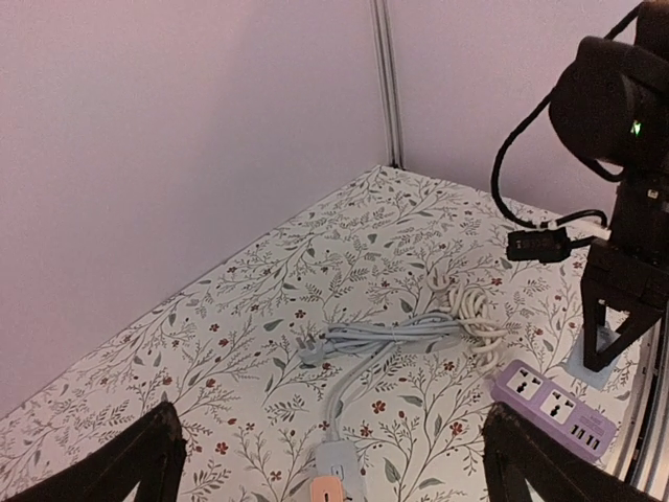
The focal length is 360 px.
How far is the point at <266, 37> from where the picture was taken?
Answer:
578 mm
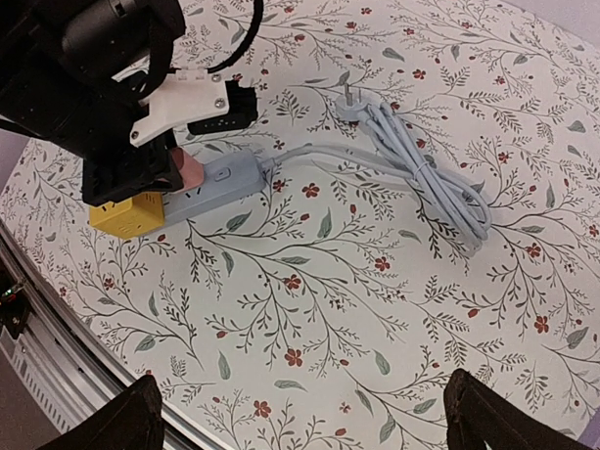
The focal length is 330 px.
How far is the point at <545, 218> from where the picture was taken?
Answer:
288 mm
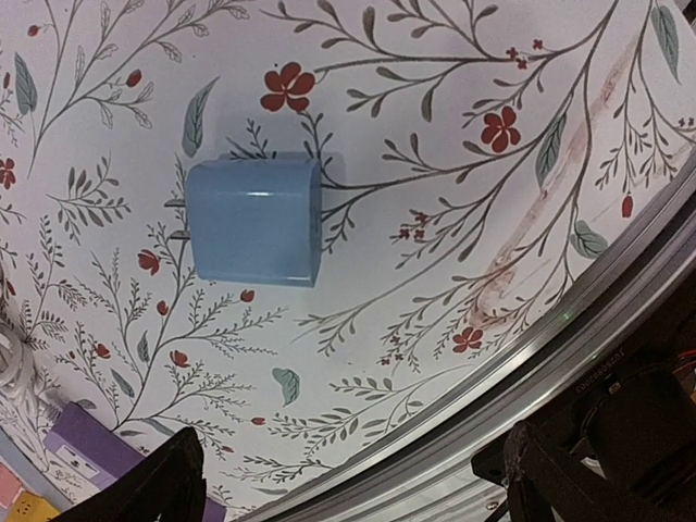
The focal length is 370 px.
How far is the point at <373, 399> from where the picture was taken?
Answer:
180 mm
